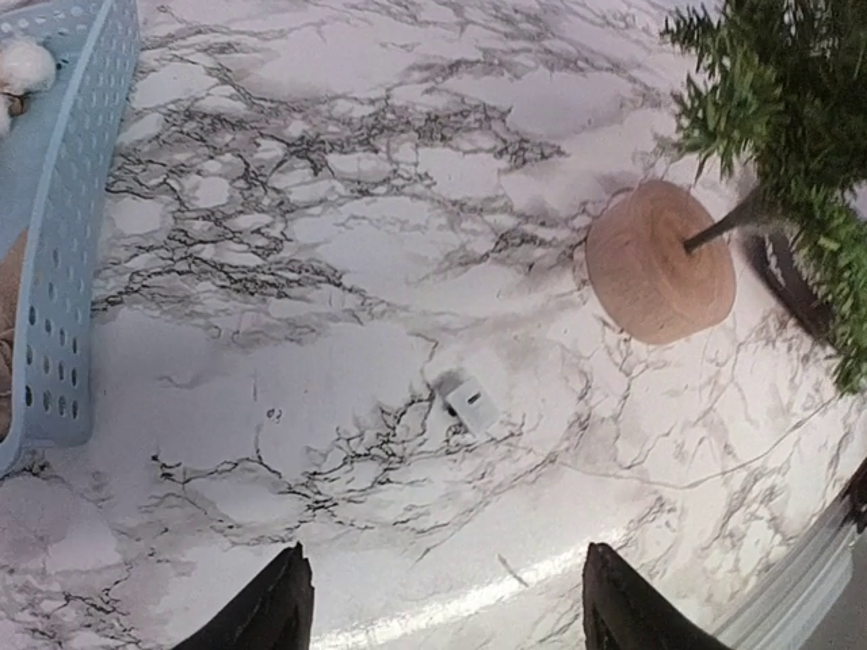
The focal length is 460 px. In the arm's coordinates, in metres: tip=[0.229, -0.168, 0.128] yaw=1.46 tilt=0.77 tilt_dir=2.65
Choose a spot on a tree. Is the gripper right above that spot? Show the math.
Tree: at (772, 100)
Spot straight below the gripper: (359, 510)
Offset right in the picture ≈ 0.132 m
Offset up in the picture ≈ 0.154 m
Picture right, in the arm's axes = (cos(yaw), sin(yaw)) = (cos(1.46), sin(1.46)) = (0.111, 0.994)
Picture up, in the arm's axes = (-sin(yaw), cos(yaw)) = (-0.994, 0.111)
Move = offset right × picture right + offset up × picture up = 0.132 × (0.111, 0.994) + 0.154 × (-0.994, 0.111) = (-0.138, 0.148) m
Goal = tip + move = (0.229, -0.168) + (-0.138, 0.148) = (0.091, -0.020) m
Distance to move = √((-0.138)² + 0.148²) = 0.202 m
Lined up (within 0.02 m)? 0.202 ≥ 0.02, so no
